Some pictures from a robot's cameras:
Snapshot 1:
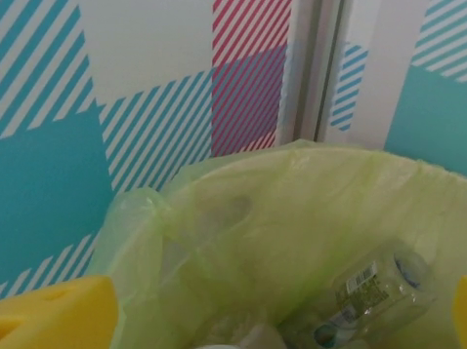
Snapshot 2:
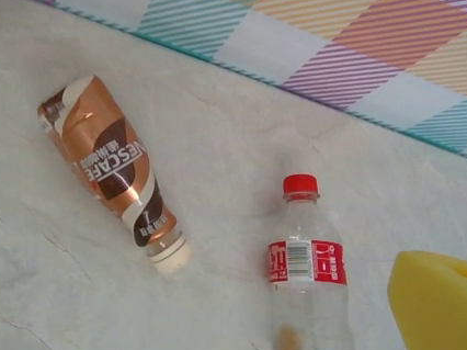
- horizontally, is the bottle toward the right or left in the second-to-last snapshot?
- Right
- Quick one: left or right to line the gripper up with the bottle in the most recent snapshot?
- Right
